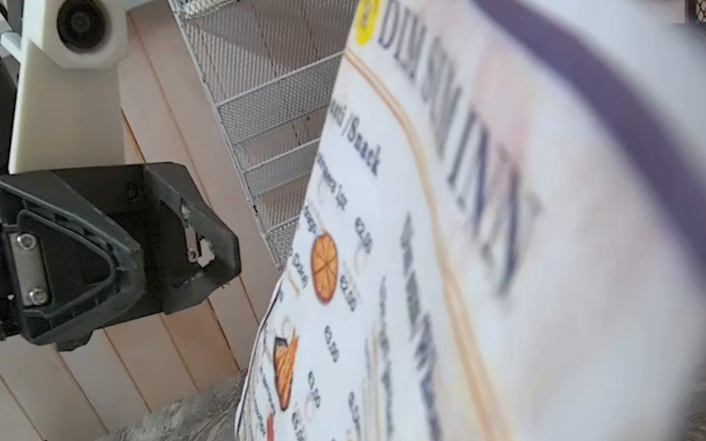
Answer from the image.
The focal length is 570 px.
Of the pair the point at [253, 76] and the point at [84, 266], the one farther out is the point at [253, 76].
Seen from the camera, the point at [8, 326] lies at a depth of 26.0cm.
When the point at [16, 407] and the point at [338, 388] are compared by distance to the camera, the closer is the point at [338, 388].
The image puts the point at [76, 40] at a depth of 23.3cm.
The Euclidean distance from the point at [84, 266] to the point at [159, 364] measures 56.2cm.
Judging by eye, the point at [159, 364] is 73.4cm from the camera.
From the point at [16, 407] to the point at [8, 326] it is 55.1cm.
